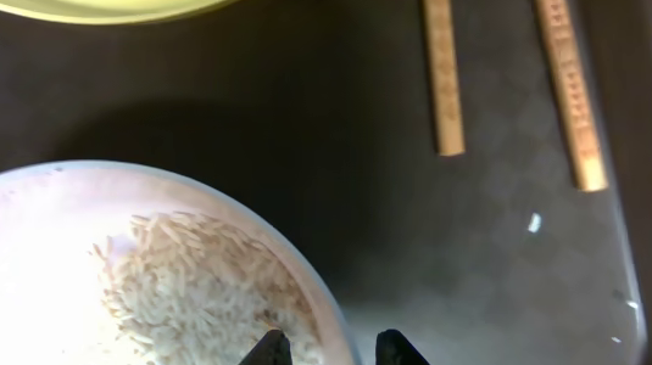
**Question:** How far to the left or right of where the gripper is pointing is the rice near x=200, y=290 in m? Answer in a sentence.
**Answer:** The horizontal offset in the image from the tool tip to the rice near x=200, y=290 is 0.037 m to the left.

**Question:** Where does the bowl near x=22, y=220 sit laterally compared with the fingertips in m? Answer in a sentence.
**Answer:** The left-right offset of the bowl near x=22, y=220 with respect to the end effector is 0.079 m to the left.

**Question:** How far to go forward till I'm level with the bowl near x=22, y=220 in m? Answer in a sentence.
**Answer:** Measured along the approach axis, the fingertips are short of the bowl near x=22, y=220 by 0.020 m.

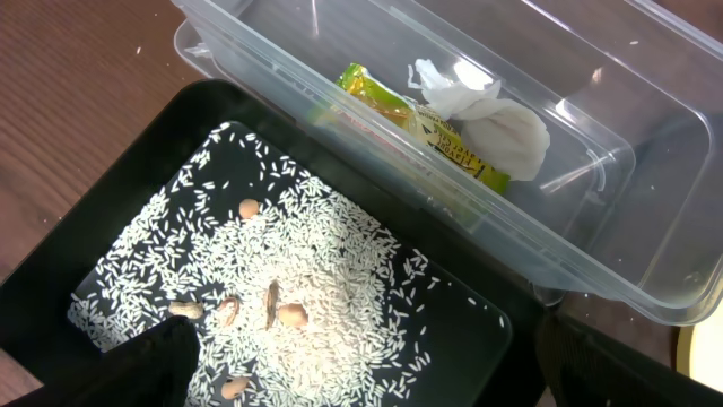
**Question:** How far to the left or right of where the gripper is pointing is the black tray near x=46, y=344 in m? Answer in a sentence.
**Answer:** The horizontal offset in the image from the tool tip to the black tray near x=46, y=344 is 0.188 m to the left.

**Question:** How far to go forward till I'm level with the black tray near x=46, y=344 in m? Answer in a sentence.
**Answer:** Measured along the approach axis, the fingertips are short of the black tray near x=46, y=344 by 0.086 m.

